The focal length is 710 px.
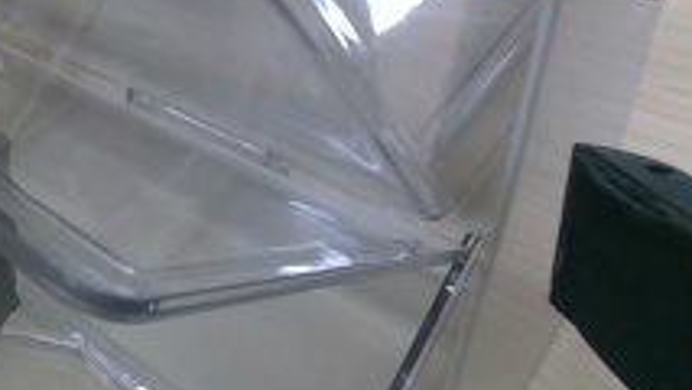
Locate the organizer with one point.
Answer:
(186,154)

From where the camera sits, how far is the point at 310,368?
0.842ft

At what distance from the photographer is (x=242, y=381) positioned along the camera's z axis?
0.254 metres

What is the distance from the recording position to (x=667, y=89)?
0.351 metres

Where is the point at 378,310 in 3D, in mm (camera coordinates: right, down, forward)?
(11, 42, 272)

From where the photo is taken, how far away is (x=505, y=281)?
152 mm

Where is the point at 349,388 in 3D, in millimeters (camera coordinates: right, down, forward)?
(0, 66, 252)

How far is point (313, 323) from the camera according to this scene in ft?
0.883

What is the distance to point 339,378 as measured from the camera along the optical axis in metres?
0.254

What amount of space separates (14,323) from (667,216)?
0.256 metres

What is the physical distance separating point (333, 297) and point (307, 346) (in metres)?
0.022

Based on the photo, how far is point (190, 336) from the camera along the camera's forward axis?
267mm

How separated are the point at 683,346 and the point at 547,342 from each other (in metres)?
0.165

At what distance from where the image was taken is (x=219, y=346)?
10.38 inches
